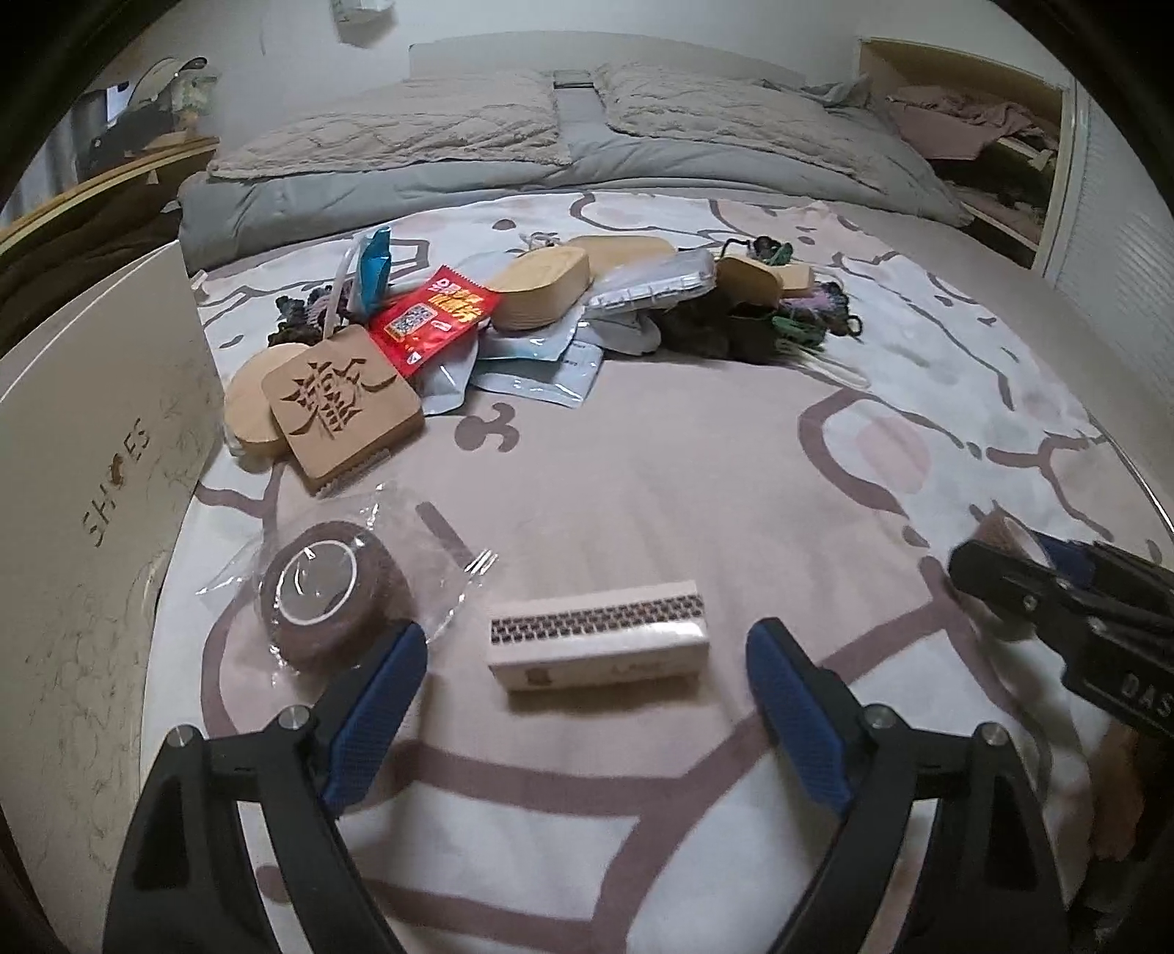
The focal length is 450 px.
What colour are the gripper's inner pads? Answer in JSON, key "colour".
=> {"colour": "blue"}
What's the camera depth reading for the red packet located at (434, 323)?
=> Approx. 209 millimeters.
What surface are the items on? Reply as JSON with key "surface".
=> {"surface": "bed"}
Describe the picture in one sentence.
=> A gripper is open around a small white box on a patterned sheet, with a plastic-wrapped round brown item beside it and assorted packets and wooden pieces behind.
